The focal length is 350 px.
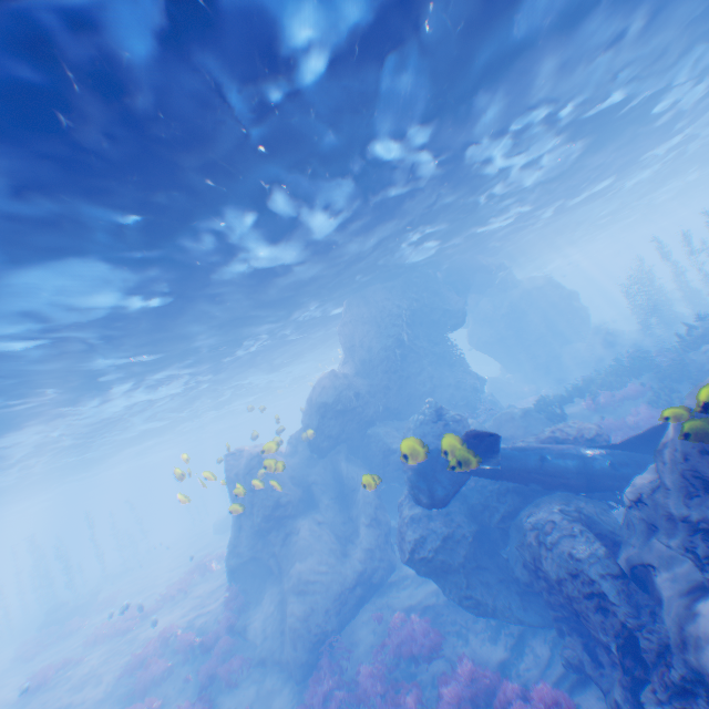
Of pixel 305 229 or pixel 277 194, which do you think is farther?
pixel 305 229

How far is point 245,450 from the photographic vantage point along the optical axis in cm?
1917

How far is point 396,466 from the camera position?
1758 centimetres

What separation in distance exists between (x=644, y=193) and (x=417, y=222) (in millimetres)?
28966

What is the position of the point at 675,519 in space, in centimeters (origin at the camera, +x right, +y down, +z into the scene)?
(605, 310, 669)

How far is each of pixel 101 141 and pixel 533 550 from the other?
13129 millimetres

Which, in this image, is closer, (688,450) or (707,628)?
(707,628)

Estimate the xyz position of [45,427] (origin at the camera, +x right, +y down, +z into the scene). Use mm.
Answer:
(-18385, 4324, 21125)

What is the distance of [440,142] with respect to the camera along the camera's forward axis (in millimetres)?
11320

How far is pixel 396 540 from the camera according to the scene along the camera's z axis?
12.6m

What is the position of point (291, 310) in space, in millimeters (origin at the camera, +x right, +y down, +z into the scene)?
(-3620, -2530, 20500)

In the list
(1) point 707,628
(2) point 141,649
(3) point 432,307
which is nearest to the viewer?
(1) point 707,628

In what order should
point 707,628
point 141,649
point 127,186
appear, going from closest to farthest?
point 707,628, point 127,186, point 141,649

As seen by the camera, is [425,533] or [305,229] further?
[305,229]

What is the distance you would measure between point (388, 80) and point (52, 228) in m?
8.39

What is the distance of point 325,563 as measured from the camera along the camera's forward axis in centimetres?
1451

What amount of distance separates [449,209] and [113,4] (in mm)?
14164

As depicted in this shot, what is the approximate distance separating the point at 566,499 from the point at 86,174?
14060mm

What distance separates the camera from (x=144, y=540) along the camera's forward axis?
6475cm

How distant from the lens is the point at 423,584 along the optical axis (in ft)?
45.6

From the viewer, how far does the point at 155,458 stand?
214ft

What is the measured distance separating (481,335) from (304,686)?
3038 centimetres

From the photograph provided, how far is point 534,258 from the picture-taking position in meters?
39.2
